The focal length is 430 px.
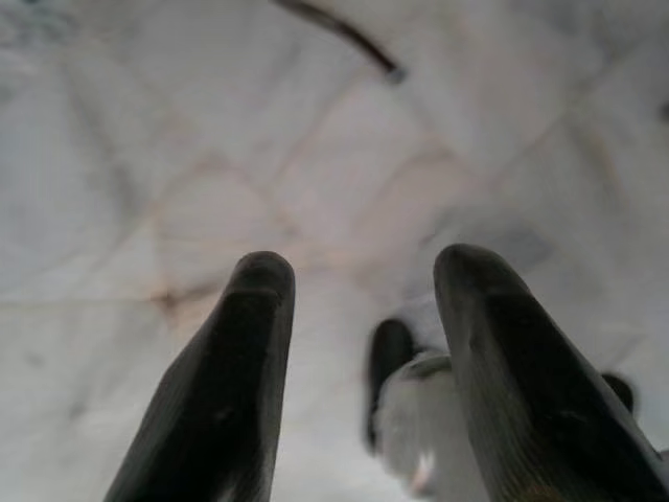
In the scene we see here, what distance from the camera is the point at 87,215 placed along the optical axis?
2.383 ft

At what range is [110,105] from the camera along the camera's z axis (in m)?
0.79

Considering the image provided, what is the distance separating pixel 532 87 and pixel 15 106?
0.98m

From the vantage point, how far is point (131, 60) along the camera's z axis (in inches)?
31.67

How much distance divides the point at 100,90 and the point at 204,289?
0.47 metres

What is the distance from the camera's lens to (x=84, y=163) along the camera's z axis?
30.39 inches

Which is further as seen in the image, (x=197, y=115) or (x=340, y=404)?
(x=197, y=115)

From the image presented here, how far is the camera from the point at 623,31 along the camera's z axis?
0.82 metres

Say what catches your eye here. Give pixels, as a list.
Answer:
- pale marble floor [157, 137]

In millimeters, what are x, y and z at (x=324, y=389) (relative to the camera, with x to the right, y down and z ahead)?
(-24, 206, 633)

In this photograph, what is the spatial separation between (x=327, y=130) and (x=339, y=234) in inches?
6.55

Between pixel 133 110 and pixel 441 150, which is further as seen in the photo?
pixel 133 110

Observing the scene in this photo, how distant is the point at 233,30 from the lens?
2.554 feet

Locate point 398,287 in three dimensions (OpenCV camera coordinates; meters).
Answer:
(0.087, 0.054, 0.639)

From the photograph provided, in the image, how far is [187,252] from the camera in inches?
25.83

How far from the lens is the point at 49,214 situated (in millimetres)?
754

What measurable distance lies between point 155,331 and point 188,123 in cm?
35.5

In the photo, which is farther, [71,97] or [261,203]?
[71,97]
